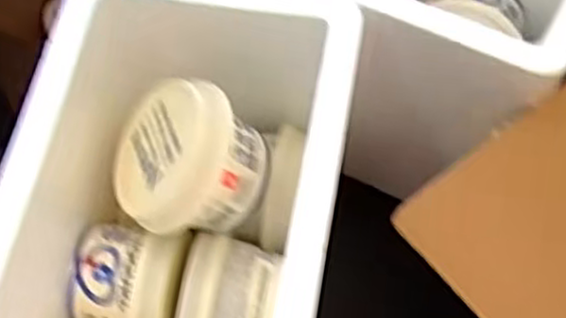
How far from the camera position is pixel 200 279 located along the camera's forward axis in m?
0.418

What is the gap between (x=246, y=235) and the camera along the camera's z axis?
455 millimetres

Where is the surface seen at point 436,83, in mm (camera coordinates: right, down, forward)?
(84, -41, 429)

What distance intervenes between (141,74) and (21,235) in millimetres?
150

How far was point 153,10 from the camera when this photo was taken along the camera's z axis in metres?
0.463

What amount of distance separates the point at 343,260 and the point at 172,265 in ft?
0.448

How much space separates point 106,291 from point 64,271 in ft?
0.087

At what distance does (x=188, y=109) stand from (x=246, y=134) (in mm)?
36

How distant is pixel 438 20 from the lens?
42.4cm

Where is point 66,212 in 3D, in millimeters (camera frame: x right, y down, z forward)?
(-125, 31, 425)

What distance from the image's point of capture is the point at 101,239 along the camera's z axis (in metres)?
0.442

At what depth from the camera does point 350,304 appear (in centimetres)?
50.7

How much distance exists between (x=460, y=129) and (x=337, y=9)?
3.84 inches

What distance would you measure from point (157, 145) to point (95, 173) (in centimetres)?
5.6

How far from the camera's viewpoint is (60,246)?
415mm

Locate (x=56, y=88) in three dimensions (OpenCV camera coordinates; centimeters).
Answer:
(-11.8, -3.6, 38.8)

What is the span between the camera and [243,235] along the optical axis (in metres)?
0.455

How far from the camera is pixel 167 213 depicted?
1.316 feet
